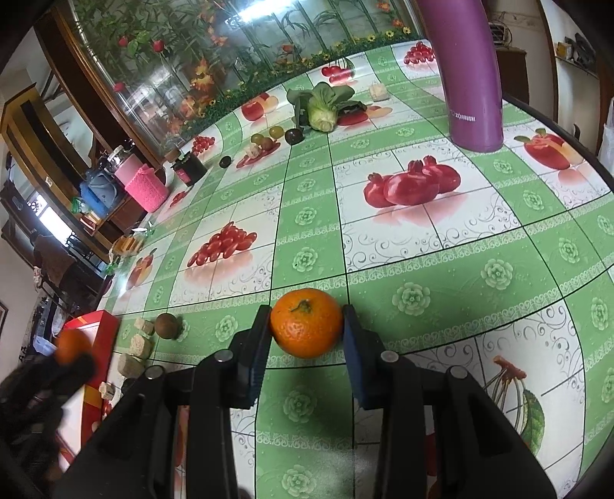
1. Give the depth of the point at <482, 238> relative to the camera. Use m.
0.123 m
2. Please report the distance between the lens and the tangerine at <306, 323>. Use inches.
3.9 in
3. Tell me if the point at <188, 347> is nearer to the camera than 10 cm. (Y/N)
N
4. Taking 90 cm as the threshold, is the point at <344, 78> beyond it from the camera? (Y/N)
N
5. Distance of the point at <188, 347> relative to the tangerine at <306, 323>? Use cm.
13.3 cm
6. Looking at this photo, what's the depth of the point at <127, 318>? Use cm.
25.2 cm
